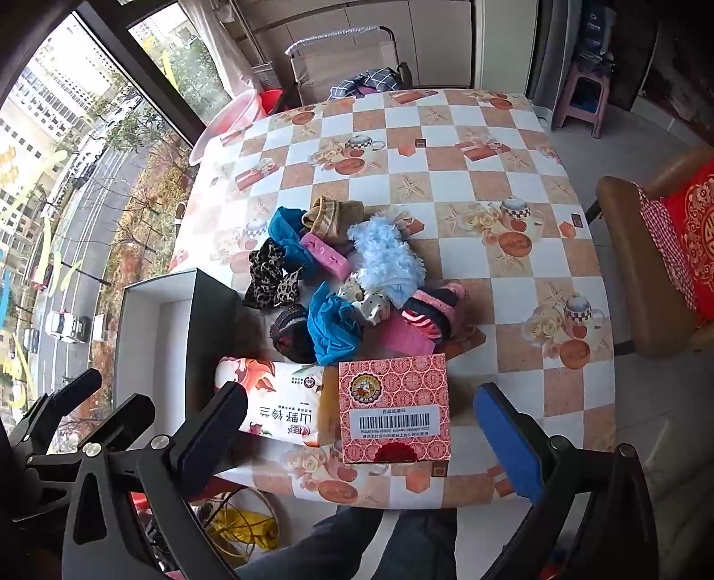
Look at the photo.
<question>The point at (436, 362) nearer to the lens than the point at (463, 249)?
A. No
B. Yes</question>
<answer>B</answer>
<question>Is it the point at (304, 312) or the point at (186, 135) that's farther from the camera?
A. the point at (304, 312)
B. the point at (186, 135)</question>
<answer>B</answer>
<question>what is distance of the point at (435, 307) to the camera
A. 18.8 inches
B. 11.0 inches</question>
<answer>B</answer>
<question>Which is the more distant of the point at (264, 160) and the point at (444, 210)?
A. the point at (264, 160)
B. the point at (444, 210)</question>
<answer>A</answer>
<question>How far is the point at (435, 307) to the point at (444, 210)?
A. 7.1 inches
B. 14.2 inches</question>
<answer>A</answer>
